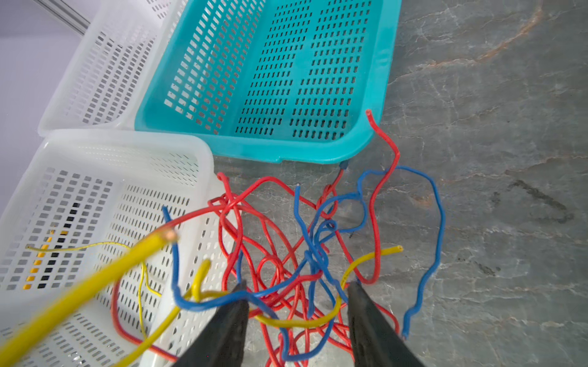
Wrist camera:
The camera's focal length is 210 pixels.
Prompt: If the left and right halves of the photo were swapped, would the part of the white basket at (101, 179) end up in the left half?
Response: no

Prompt: Which thirds line could the white basket at (101, 179) reach without crossing the centre of the frame: left or right?
Response: left

